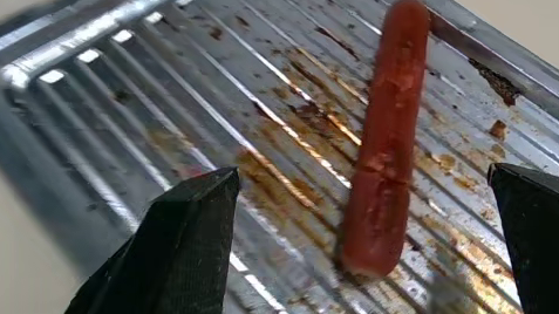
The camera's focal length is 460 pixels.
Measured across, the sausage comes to 0.6 inches.
